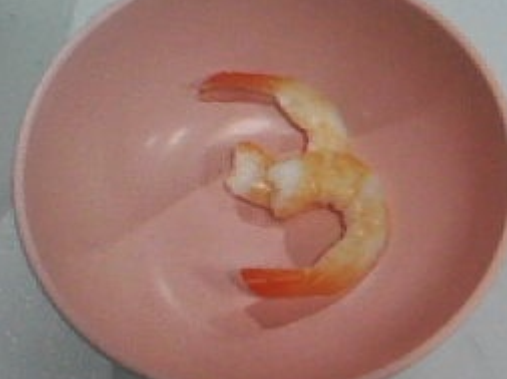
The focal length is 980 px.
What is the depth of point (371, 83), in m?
0.317
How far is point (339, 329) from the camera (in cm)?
29.8
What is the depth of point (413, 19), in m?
0.296
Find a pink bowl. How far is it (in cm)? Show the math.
Location: (135, 231)
Opposite edges: (99, 349), (433, 14)
Size in pixels = sqrt((433 - 99)^2 + (349 - 14)^2) = 473 px
Real size ≈ 13.6 cm
Distance from the camera = focal length * real size / size in pixels = 980 * 13.6 / 473 = 28.2 cm
